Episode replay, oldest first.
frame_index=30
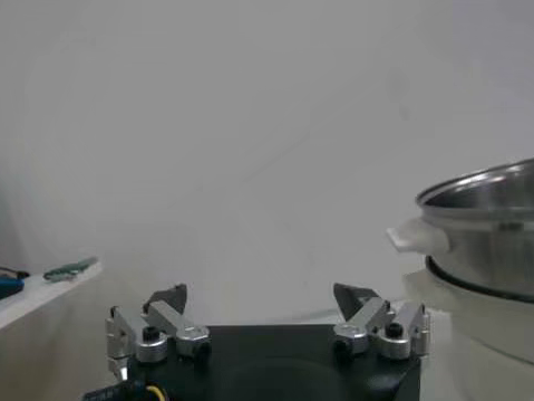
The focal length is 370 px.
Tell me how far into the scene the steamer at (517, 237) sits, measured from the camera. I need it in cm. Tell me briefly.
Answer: It's 29.2 centimetres away.
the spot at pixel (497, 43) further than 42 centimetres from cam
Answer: Yep
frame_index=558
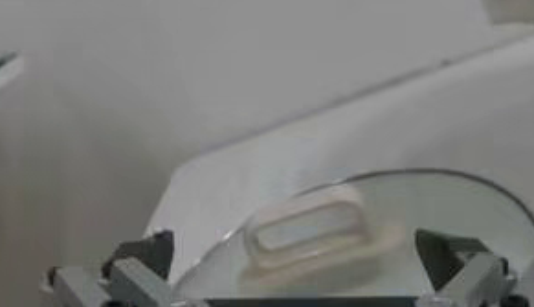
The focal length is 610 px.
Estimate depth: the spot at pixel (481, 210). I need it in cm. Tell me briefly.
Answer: It's 43.7 centimetres away.
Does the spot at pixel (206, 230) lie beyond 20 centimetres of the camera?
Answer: Yep
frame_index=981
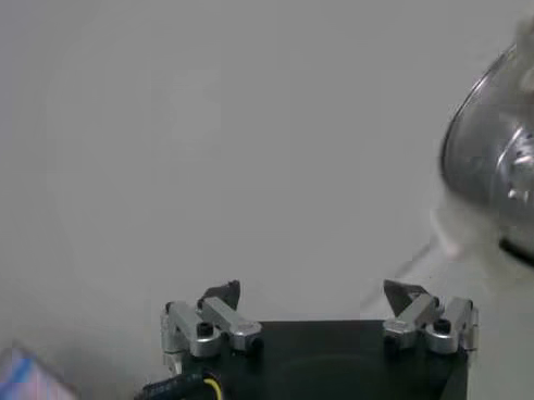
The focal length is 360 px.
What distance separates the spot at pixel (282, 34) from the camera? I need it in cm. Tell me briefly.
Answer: It's 54.0 centimetres away.
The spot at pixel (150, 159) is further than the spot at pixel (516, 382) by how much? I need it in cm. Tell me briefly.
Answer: It's 26.2 centimetres deeper.
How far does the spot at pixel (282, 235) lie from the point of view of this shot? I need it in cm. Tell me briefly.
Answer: It's roughly 64.6 centimetres from the lens.
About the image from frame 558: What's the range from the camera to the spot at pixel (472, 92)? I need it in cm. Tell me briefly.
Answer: Estimated at 63.3 centimetres.
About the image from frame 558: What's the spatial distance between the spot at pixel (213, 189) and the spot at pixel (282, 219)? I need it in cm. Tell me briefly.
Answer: I get 26.6 centimetres.
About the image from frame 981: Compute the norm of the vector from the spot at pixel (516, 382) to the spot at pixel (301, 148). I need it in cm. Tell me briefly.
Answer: Just about 42.0 centimetres.
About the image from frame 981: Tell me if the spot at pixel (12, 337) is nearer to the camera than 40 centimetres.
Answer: Nope
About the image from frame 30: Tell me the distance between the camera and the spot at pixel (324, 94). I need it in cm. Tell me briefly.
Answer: It's 67.8 centimetres away.
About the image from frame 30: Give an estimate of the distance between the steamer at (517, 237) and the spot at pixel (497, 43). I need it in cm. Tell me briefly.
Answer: I get 49.4 centimetres.
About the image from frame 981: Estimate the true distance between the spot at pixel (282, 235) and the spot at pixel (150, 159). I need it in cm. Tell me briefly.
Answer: Approximately 26.4 centimetres.
